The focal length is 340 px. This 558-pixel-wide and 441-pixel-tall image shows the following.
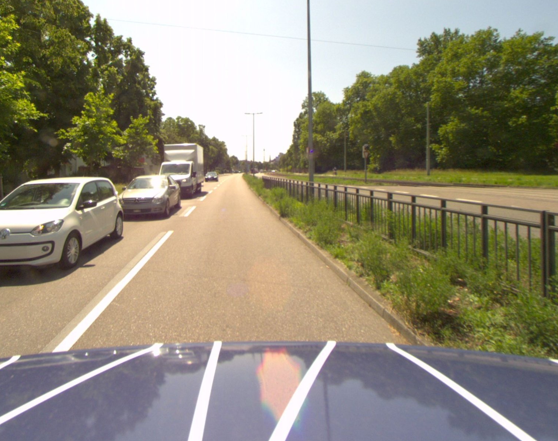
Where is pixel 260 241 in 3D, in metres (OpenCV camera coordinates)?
(-0.51, 0.48, 7.90)

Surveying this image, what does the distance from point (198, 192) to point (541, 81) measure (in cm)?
6564

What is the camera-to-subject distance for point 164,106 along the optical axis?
3948 cm

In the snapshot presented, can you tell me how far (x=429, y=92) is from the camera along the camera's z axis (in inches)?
2687

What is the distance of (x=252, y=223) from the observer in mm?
10384

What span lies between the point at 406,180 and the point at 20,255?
1568 inches

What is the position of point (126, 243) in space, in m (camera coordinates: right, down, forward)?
(-3.63, 0.57, 7.57)

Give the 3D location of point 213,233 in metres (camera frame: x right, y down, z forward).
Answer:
(-1.77, 0.34, 8.72)

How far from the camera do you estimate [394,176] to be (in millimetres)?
46905

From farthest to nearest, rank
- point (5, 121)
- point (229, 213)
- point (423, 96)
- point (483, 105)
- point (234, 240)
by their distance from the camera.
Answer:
point (423, 96), point (483, 105), point (229, 213), point (5, 121), point (234, 240)

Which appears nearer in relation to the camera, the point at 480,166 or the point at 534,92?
the point at 534,92

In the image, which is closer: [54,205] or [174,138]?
[54,205]

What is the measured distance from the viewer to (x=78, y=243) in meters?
5.24

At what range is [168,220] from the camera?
11.0m

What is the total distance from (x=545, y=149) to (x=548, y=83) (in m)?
11.1

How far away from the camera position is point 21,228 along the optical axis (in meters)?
4.59

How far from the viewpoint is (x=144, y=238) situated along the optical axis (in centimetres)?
818

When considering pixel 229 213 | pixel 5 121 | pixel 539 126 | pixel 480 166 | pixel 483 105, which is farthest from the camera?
pixel 483 105

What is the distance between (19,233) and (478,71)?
78.1 metres

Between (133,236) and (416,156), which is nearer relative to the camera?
(133,236)

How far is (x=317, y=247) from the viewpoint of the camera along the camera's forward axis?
21.4 ft

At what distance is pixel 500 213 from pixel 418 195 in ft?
25.1

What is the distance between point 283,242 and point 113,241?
3.85 m
